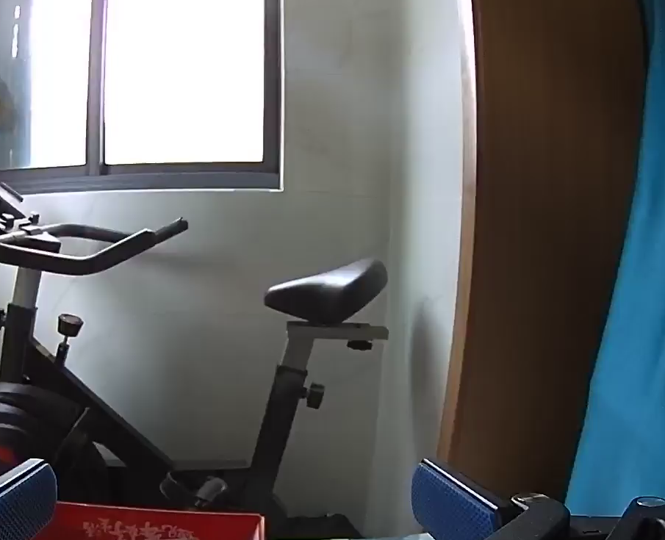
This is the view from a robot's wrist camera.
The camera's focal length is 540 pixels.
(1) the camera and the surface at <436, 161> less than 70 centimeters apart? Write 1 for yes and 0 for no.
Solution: 0
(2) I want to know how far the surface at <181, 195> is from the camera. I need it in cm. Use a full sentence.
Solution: Along the camera's viewing axis, the surface at <181, 195> is 130.2 centimeters out.
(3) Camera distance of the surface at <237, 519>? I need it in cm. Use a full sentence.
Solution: The camera is separated from the surface at <237, 519> by 56.5 centimeters.
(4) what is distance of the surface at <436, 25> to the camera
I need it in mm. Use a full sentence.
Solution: The estimated depth of the surface at <436, 25> from the camera is 977 millimeters.
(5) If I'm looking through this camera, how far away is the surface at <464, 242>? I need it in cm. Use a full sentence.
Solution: Seen from the camera, the surface at <464, 242> lies at a depth of 78.9 centimeters.
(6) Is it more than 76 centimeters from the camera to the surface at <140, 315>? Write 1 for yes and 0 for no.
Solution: 1
